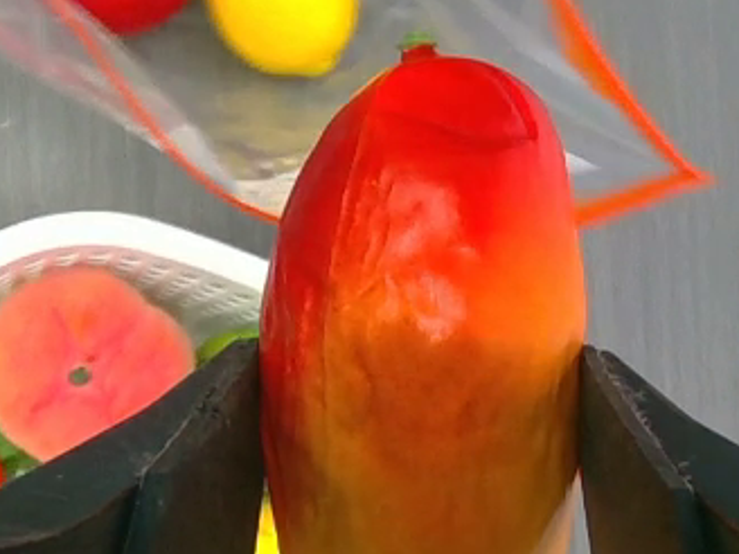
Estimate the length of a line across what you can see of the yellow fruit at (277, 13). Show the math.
Actual size ≈ 6.4 cm
Opposite edges: (210, 13), (357, 13)
Size in the image = 357 - 210 = 147 px
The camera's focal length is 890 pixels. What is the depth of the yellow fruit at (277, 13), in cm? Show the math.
Distance = focal length * actual size / size in the image = 890 * 6.4 / 147 = 38.7 cm
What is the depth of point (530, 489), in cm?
13.0
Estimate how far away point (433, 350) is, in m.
0.119
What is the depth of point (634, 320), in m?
0.540
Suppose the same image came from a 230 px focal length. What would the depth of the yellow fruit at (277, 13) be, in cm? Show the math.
Distance = focal length * actual size / size in the image = 230 * 6.4 / 147 = 10.0 cm
